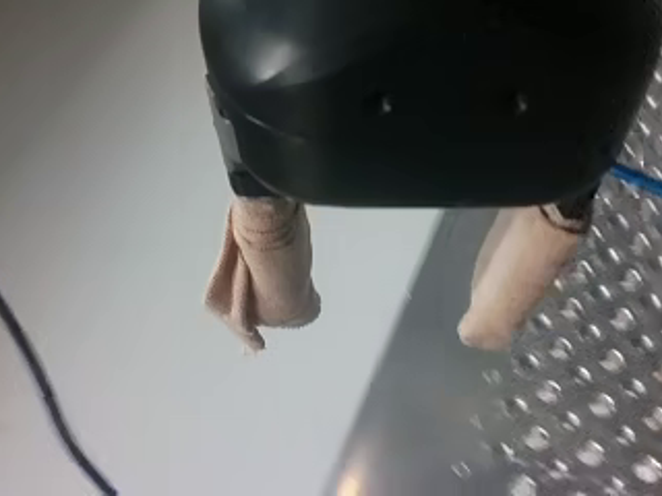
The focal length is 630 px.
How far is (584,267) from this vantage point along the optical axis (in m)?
0.28

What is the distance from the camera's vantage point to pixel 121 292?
35.0 cm

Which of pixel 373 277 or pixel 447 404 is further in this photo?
pixel 373 277

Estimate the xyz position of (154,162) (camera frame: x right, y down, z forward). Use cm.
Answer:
(-11.2, -5.4, 40.7)

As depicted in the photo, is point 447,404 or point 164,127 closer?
point 447,404

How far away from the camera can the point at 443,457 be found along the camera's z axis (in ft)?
0.80

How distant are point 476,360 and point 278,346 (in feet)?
0.30

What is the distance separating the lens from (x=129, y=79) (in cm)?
47.6

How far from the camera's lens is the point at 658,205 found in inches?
11.19

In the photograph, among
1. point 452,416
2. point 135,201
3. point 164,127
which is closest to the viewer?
point 452,416

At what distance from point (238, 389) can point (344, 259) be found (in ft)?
0.27

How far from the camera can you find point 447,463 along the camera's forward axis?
0.789 ft

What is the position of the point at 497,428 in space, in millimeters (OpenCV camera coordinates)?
(66, 71, 244)

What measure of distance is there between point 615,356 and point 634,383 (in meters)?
0.01

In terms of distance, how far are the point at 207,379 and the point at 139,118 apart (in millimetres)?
219

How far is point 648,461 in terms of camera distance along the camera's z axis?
0.727ft

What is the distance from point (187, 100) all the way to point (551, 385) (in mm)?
310

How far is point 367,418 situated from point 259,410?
0.05m

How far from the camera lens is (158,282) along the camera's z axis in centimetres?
34.2

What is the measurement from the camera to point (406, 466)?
9.61 inches

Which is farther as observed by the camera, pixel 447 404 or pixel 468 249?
pixel 468 249

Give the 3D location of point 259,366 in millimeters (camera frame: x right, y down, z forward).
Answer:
(-33, 55, 293)

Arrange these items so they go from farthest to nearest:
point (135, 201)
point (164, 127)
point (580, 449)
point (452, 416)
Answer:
point (164, 127) → point (135, 201) → point (452, 416) → point (580, 449)
